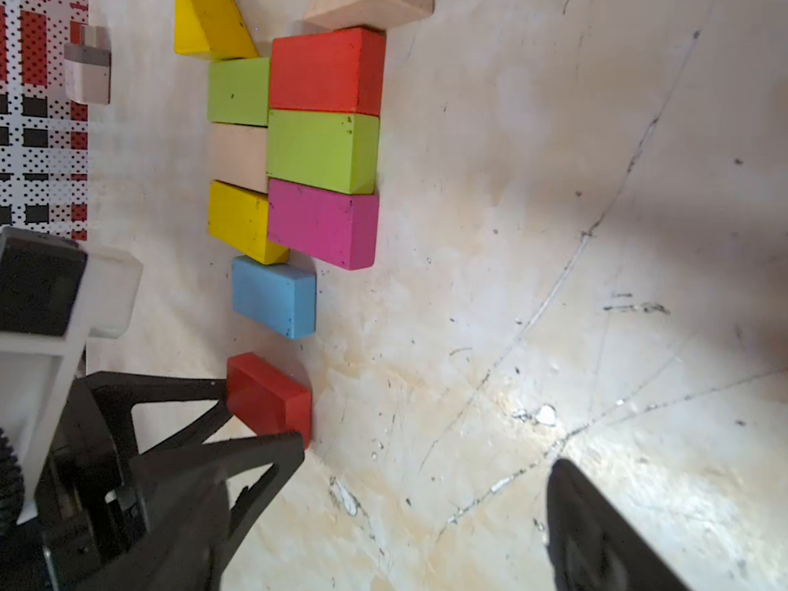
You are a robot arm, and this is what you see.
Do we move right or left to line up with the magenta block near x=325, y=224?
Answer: left
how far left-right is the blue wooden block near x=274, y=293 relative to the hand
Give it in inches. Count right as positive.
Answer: -2.1
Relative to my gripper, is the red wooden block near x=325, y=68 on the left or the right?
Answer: left
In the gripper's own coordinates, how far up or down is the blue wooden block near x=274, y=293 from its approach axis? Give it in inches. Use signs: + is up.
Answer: -1.6
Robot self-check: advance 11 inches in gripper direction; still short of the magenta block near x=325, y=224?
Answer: no
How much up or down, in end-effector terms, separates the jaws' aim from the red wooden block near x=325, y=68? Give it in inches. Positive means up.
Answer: 2.3
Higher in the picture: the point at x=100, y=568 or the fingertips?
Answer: the fingertips
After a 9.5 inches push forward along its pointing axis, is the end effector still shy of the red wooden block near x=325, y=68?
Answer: no
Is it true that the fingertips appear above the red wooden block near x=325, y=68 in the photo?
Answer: no
